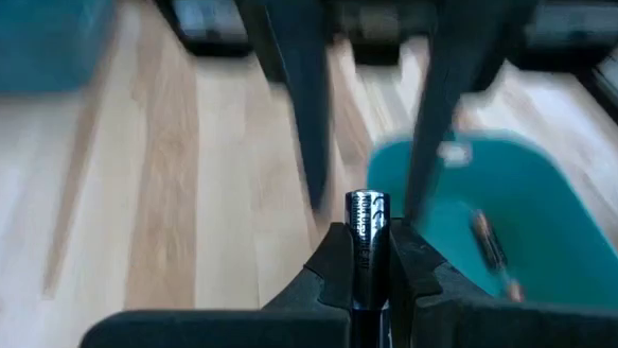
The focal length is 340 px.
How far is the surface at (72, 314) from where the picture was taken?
22.4 cm.
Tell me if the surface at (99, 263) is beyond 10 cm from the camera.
Yes.
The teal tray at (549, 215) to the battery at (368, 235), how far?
21.8 cm.
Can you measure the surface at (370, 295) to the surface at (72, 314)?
22.3 cm.
